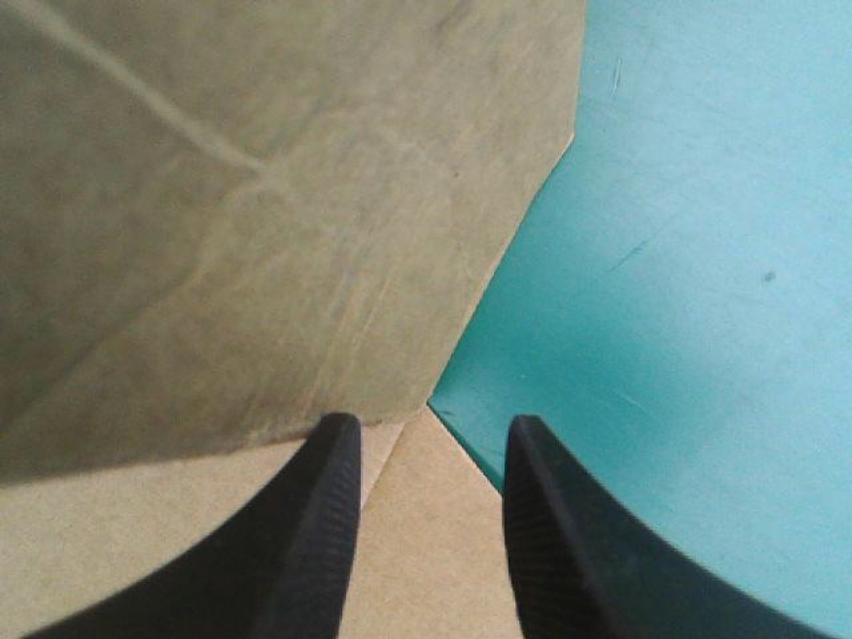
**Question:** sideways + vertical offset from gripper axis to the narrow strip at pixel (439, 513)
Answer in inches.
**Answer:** 0.1 inches right / 3.0 inches down

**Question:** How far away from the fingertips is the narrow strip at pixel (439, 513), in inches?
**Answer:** approx. 4.3 inches

